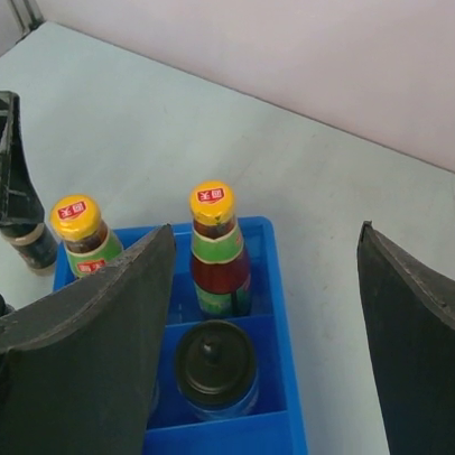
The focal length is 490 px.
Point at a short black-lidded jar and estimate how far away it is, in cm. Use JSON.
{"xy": [214, 360], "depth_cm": 35.2}
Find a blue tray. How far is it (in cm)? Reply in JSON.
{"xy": [267, 432], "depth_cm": 40.5}
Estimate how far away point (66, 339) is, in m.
0.069
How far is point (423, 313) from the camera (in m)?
0.090
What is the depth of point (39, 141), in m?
0.628
